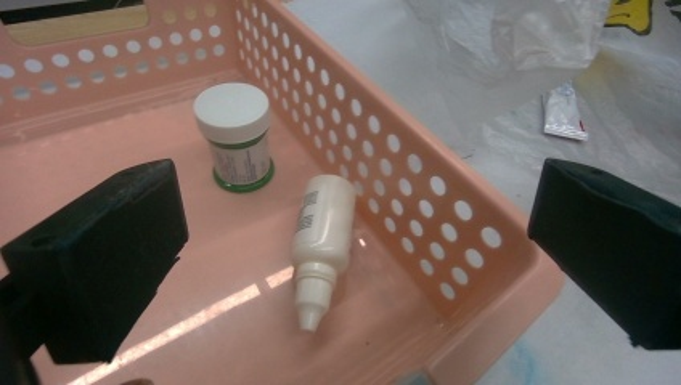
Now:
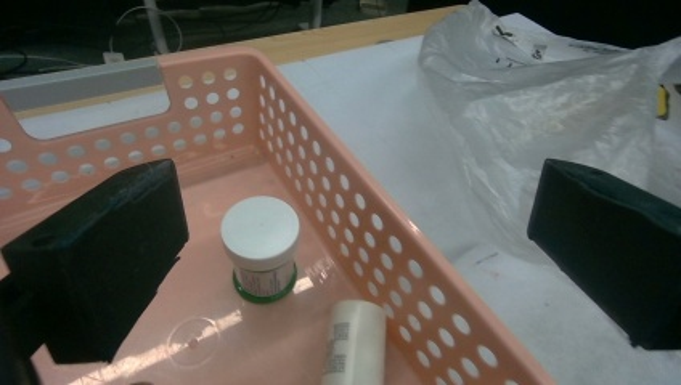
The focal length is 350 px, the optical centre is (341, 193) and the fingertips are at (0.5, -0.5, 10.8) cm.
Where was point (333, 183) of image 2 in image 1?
[314, 82]
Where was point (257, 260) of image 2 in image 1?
[230, 129]
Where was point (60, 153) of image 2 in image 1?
[45, 61]
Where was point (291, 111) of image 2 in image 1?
[273, 21]
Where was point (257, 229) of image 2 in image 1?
[230, 105]
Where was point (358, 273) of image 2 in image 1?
[332, 162]
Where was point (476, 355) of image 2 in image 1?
[453, 215]
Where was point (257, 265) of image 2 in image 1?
[230, 136]
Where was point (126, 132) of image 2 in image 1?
[108, 44]
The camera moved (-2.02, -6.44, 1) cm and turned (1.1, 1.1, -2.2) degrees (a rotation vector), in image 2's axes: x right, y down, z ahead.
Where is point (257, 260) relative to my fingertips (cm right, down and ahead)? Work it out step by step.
Same point in image 1: (230, 129)
Lens distortion: small
With the camera's turn undone = (230, 129) rotated by (-1.1, -1.1, 2.2) degrees = (225, 131)
Parallax in y = 131 - 260 = -129 px
Pixels from centre = 131 - 193 = -62 px
Depth = (focal length * move down - pixels from centre * move ahead) / parallax = (350 * (-6.44) - (-62) * 1) / (-129) = (-2254 - (-62)) / (-129) = -2192 / (-129) = 17.0 cm
Right of the camera = (x - centre x) * depth / focal length = (257 - 341) * 17.0 / 350 = -4.1 cm
Down from the camera = (y - centre y) * depth / focal length = (260 - 193) * 17.0 / 350 = 3.3 cm
From the fingertips = (right, down, depth) - fingertips = (-4.1, 3.3, 17.0) - (0.5, -0.5, 10.8) = (-4.6, 3.8, 6.2) cm
Would the fingertips close on that exact spot? no
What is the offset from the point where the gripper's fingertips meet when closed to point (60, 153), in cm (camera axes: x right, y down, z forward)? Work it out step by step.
Same point in image 1: (45, 61)
Lens distortion: small
With the camera's turn undone = (45, 61) rotated by (-1.1, -1.1, 2.2) degrees = (41, 55)
Parallax in y = 55 - 153 = -98 px
Pixels from centre = 55 - 193 = -138 px
Depth = (focal length * move down - pixels from centre * move ahead) / parallax = (350 * (-6.44) - (-138) * 1) / (-98) = (-2254 - (-138)) / (-98) = -2116 / (-98) = 21.6 cm
Right of the camera ≈ -17.6 cm
Down from the camera ≈ -2.5 cm
From the fingertips = (right, down, depth) - fingertips = (-17.6, -2.5, 21.6) - (0.5, -0.5, 10.8) = (-18.1, -2.0, 10.8) cm
Would the fingertips close on that exact spot? no
